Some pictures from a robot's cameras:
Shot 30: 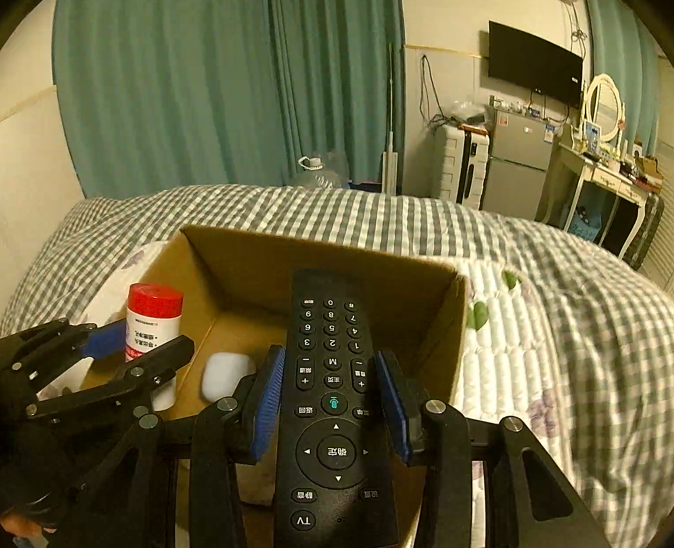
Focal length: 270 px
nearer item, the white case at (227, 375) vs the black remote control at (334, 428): black remote control
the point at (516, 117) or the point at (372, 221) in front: point at (372, 221)
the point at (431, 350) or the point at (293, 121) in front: point at (431, 350)
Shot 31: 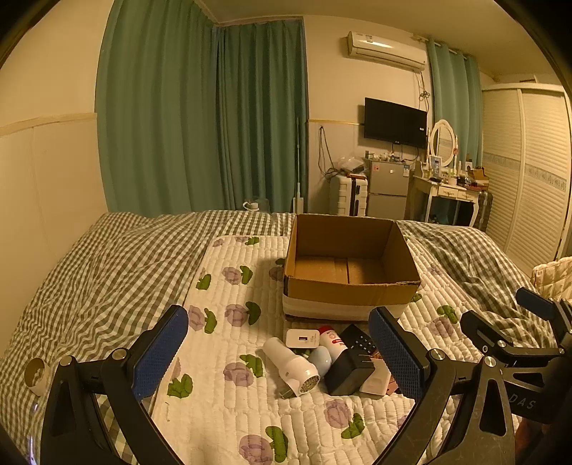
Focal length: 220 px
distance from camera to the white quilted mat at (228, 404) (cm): 22
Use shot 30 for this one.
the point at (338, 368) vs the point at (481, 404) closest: point at (338, 368)
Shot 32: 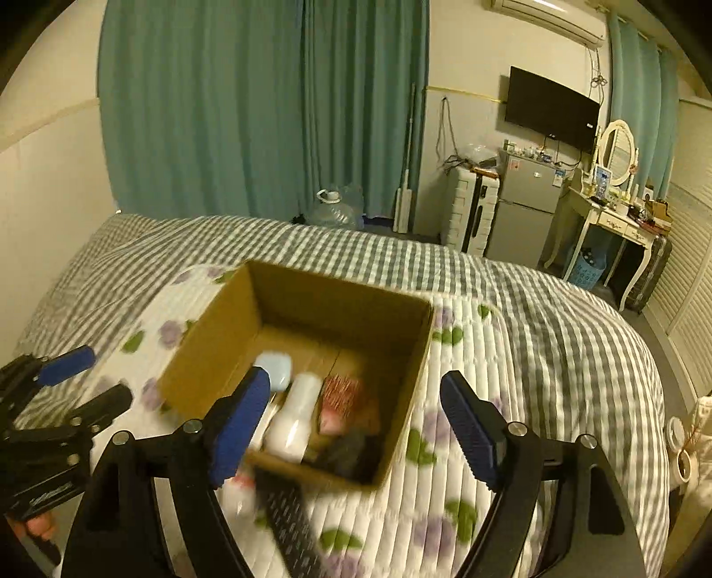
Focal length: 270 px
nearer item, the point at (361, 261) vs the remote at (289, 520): remote at (289, 520)
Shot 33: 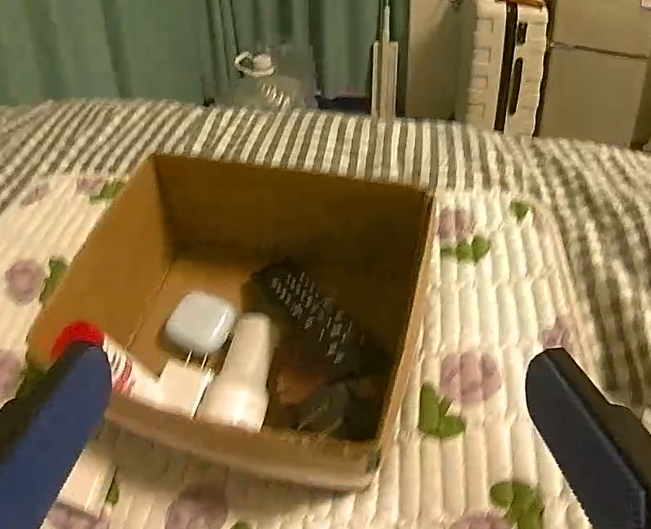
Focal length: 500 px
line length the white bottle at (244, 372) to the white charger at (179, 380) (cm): 5
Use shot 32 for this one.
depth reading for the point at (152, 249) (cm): 46
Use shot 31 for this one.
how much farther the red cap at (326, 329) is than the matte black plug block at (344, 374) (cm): 9
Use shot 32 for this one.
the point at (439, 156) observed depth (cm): 173
